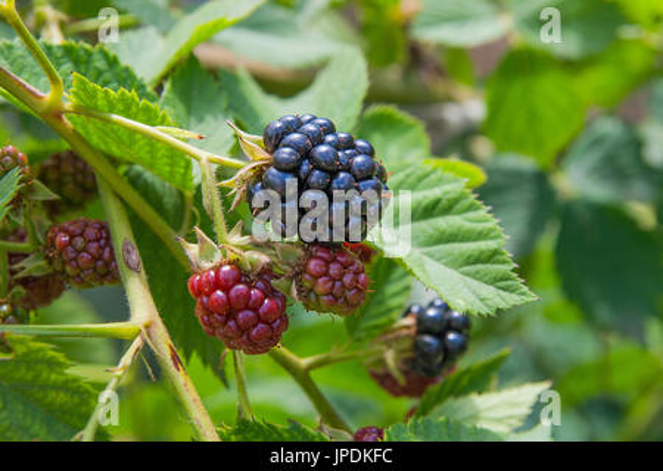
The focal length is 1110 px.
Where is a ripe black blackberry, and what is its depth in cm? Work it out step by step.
Pixel: (323, 174)
Endpoints: (264, 130), (372, 225)
Span in pixels = √((372 − 264)² + (225 − 130)²) = 144 px
Real span ≈ 2.4 cm
Depth = focal length × real span / span in pixels = 1110 × 2.4 / 144 = 18.5 cm
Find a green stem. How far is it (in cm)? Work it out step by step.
Pixel: (151, 315)
Endpoints: (97, 180), (204, 439)
Span in pixels = √((204 − 97)² + (439 − 180)²) = 280 px
Real span ≈ 4.9 cm
Depth = focal length × real span / span in pixels = 1110 × 4.9 / 280 = 19.4 cm
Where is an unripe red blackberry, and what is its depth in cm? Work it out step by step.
Pixel: (239, 308)
Endpoints: (193, 275), (280, 336)
Span in pixels = √((280 − 193)² + (336 − 275)²) = 106 px
Real span ≈ 1.8 cm
Depth = focal length × real span / span in pixels = 1110 × 1.8 / 106 = 18.8 cm
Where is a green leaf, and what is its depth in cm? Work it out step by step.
Pixel: (170, 271)
Endpoints: (139, 167), (208, 365)
Span in pixels = √((208 − 139)² + (365 − 167)²) = 210 px
Real span ≈ 4.2 cm
Depth = focal length × real span / span in pixels = 1110 × 4.2 / 210 = 22.2 cm
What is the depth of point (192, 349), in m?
0.226
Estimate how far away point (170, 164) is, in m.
0.209
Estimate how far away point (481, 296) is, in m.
0.200
